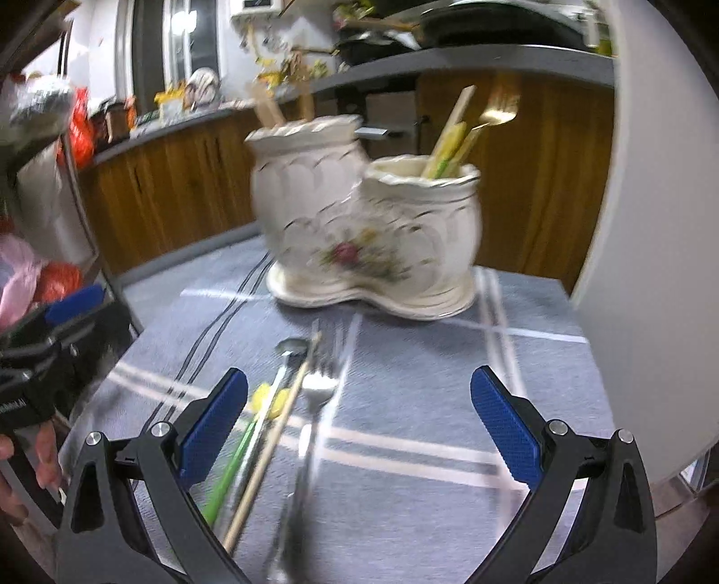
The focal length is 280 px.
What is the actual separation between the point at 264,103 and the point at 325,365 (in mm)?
223

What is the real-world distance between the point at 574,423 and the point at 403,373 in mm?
135

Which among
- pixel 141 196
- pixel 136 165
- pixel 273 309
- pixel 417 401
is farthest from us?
pixel 141 196

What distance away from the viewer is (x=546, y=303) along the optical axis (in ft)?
0.76

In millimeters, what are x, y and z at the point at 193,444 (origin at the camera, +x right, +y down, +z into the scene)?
(-47, 43, 60)

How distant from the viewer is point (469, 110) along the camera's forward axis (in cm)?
37.8

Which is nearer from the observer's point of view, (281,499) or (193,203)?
(281,499)

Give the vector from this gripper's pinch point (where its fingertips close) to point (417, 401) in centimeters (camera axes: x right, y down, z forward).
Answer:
(3.9, 3.4, 4.0)

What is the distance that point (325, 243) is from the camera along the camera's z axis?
0.19 metres

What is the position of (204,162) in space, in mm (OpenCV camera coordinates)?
(-787, -688, 1163)

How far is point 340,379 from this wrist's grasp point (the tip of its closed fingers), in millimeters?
63

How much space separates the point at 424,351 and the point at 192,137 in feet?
4.87

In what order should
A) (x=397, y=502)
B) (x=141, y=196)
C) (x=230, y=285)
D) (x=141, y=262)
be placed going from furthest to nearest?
1. (x=141, y=262)
2. (x=141, y=196)
3. (x=230, y=285)
4. (x=397, y=502)

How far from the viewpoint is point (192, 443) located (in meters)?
0.06

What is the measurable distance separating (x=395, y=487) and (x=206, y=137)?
1541mm

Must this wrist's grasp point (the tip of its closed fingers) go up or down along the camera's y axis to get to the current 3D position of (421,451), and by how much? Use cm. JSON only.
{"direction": "down", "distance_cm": 5.6}

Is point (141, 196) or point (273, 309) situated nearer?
point (273, 309)

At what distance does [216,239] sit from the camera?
4.698 ft

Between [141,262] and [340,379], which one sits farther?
[141,262]

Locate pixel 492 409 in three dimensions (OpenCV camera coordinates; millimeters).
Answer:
(50, 42, 87)

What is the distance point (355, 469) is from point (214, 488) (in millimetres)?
87

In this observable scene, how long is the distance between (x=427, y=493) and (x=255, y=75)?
2.13 m

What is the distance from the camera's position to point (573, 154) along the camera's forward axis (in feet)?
0.84

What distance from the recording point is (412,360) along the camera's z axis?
197 mm

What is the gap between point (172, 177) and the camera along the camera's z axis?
1.11 m

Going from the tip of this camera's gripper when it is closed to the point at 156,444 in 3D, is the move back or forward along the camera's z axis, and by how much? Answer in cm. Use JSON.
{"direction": "back", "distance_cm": 7.6}

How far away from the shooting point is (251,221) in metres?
1.49
